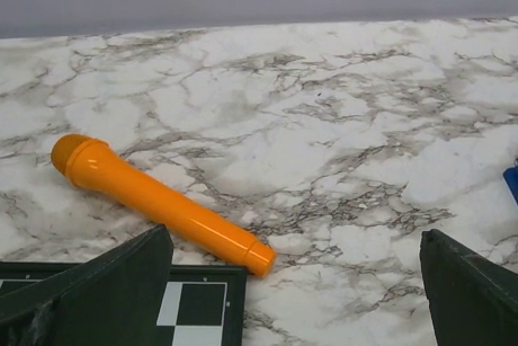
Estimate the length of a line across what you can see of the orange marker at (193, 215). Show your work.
Physical span ~ 23.0 cm
Edges: (54, 146), (275, 256)
Span in pixels = sqrt((275 - 54)**2 + (256 - 146)**2) = 247 px
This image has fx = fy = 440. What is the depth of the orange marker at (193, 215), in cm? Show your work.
Distance = focal length * physical span / span in pixels = 440 * 23.0 / 247 = 41.0 cm
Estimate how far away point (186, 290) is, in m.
0.354
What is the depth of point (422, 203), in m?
0.444
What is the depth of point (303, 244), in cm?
40.8
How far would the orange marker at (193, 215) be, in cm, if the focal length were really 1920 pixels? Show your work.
Distance = focal length * physical span / span in pixels = 1920 * 23.0 / 247 = 178.8 cm
